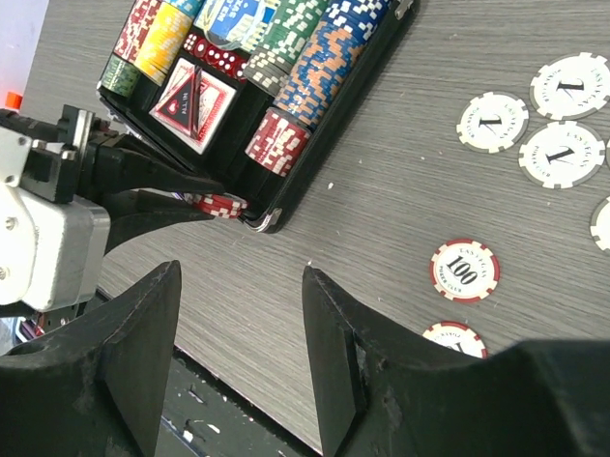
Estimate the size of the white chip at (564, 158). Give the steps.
True span ~ 3.8 cm
Opposite edges: (537, 130), (586, 180)
Apparent span = sqrt((586 - 537)**2 + (180 - 130)**2) = 70 px
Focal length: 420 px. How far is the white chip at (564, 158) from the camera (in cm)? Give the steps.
Distance = focal length * true span / apparent span = 420 * 3.8 / 70 = 22.8 cm
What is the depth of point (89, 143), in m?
0.201
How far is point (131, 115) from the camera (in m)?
0.429
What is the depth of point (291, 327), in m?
0.334
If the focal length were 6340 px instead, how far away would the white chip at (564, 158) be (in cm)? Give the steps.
Distance = focal length * true span / apparent span = 6340 * 3.8 / 70 = 344.2 cm
